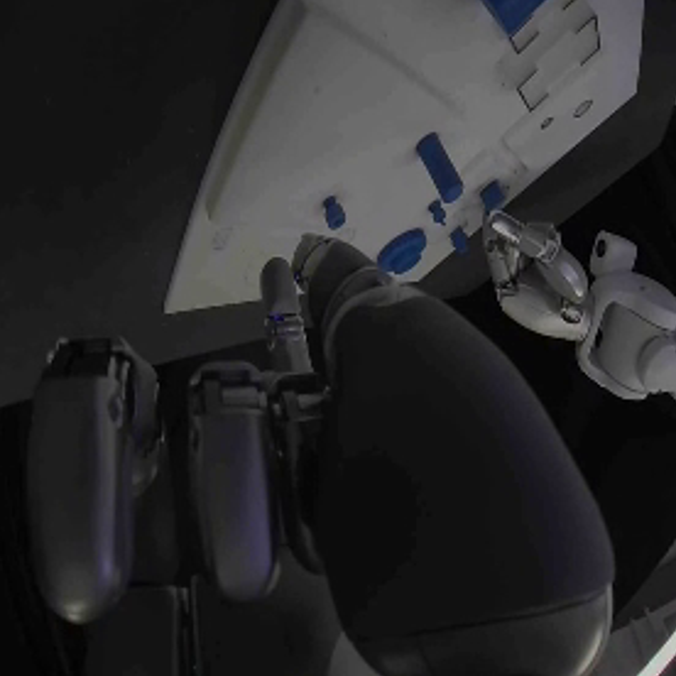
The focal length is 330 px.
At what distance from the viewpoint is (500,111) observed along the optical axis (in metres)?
0.22

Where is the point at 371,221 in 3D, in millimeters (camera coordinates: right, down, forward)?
(29, -85, 289)

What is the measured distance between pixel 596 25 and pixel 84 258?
356 millimetres

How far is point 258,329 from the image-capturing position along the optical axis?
39.5 centimetres

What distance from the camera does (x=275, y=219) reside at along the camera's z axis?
20.3 cm

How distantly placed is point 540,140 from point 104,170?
0.36 metres

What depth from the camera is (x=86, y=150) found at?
0.12 m

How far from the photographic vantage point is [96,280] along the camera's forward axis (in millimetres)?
195

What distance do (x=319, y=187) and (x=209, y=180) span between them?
6.7cm

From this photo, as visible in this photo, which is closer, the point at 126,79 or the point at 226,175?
the point at 126,79

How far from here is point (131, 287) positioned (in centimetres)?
21.9

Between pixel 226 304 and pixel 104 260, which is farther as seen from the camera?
pixel 226 304

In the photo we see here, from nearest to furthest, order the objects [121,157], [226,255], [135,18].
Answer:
[135,18] < [121,157] < [226,255]

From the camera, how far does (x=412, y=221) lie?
0.33m

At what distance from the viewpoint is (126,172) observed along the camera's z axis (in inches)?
5.75

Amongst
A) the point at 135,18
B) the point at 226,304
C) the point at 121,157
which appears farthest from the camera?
the point at 226,304

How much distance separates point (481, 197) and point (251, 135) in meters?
0.27

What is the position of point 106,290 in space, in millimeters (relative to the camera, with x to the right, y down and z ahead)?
(-170, -28, 207)

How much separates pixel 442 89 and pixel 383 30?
6.6 cm

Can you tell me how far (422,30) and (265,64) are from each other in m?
0.08

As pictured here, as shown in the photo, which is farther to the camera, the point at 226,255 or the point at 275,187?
the point at 226,255

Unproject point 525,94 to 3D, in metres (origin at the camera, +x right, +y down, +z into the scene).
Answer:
(0.125, -0.134, 0.177)

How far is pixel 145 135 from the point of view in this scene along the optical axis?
0.447ft
